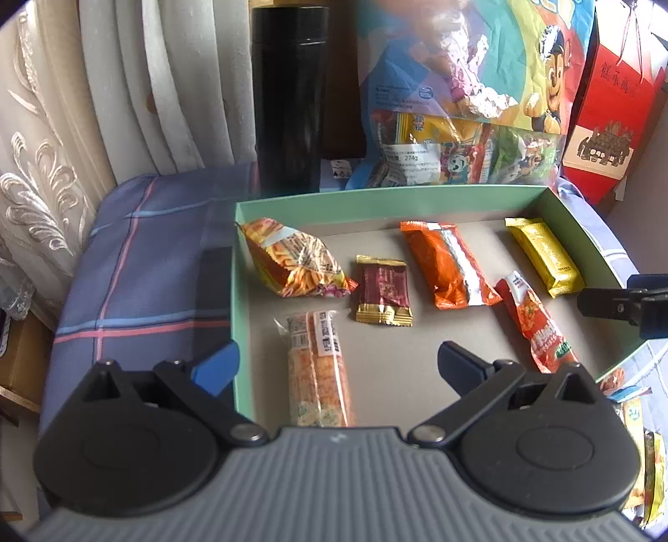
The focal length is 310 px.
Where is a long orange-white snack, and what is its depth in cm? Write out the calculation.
Position in the image: (320, 371)
Endpoints: (287, 374), (345, 366)
Apparent size = √((345 − 287)² + (374 − 366)²) = 59 px
Physical size ≈ 4.0 cm
Distance from the camera = focal length × physical size / apparent size = 310 × 4.0 / 59 = 21.0 cm
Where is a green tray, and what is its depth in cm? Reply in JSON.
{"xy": [376, 195], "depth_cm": 29.6}
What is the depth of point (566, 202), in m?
0.418
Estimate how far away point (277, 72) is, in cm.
21.0
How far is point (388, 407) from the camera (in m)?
0.215
